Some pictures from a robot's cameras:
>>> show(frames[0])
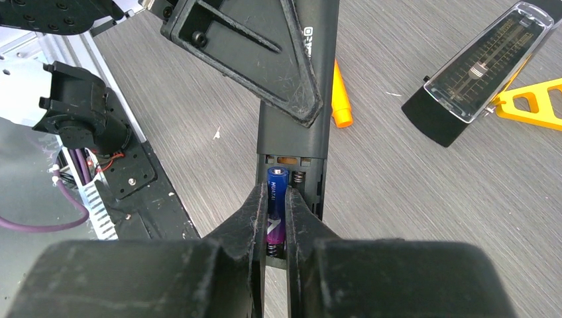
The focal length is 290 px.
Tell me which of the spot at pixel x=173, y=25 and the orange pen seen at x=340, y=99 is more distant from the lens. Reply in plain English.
My answer is the orange pen seen at x=340, y=99.
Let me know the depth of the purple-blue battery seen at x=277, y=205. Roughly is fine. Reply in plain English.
It's about 137 millimetres away.
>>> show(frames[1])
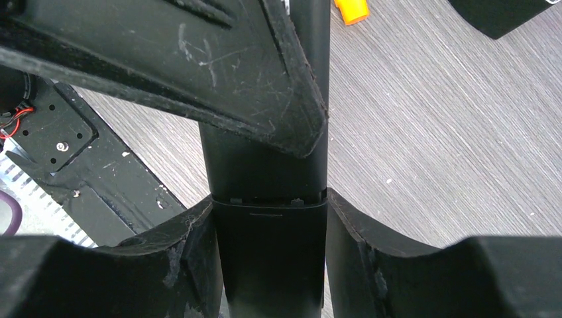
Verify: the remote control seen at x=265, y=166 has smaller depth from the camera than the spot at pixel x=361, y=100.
Yes
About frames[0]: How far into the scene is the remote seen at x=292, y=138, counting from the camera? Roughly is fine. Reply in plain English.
The depth is 146 millimetres.
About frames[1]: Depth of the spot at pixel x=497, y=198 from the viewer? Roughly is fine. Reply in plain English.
I'd estimate 325 millimetres.
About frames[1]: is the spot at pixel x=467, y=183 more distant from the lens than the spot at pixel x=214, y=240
Yes
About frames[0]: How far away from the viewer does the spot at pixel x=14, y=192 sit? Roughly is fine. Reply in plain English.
About 450 millimetres.
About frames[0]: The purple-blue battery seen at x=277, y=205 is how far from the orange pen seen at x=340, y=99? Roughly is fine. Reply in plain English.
That's roughly 332 millimetres.
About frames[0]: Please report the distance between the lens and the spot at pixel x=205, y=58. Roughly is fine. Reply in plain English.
Roughly 142 millimetres.
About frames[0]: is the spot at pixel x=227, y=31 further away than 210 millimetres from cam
No
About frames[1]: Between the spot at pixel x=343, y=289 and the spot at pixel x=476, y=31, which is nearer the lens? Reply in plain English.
The nearer one is the spot at pixel x=343, y=289.
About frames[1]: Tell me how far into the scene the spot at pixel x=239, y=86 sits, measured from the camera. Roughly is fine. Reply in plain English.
Maybe 70 millimetres.
